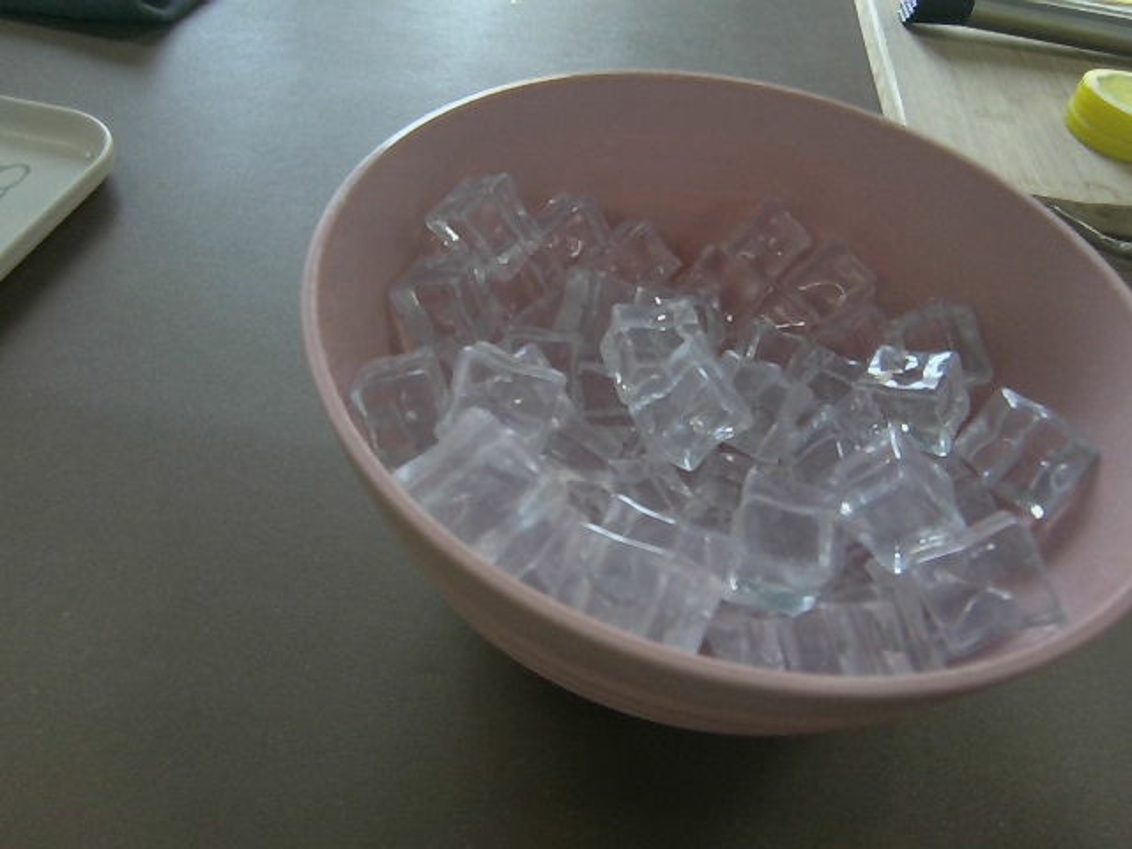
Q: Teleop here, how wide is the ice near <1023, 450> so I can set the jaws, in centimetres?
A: 3 centimetres
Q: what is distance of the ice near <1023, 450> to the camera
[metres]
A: 0.21 metres
